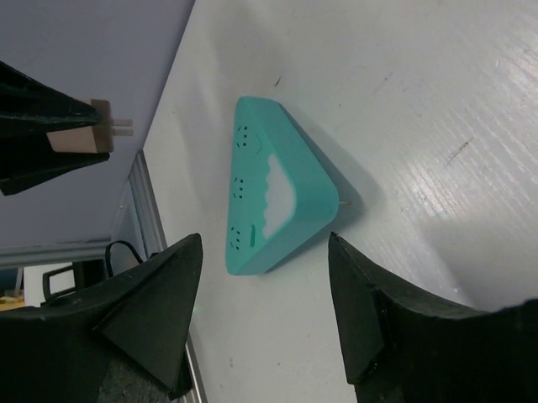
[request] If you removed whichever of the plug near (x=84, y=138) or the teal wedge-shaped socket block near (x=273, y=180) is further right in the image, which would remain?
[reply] The plug.
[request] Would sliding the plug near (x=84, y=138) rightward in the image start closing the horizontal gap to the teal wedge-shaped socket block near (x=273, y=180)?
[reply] Yes.
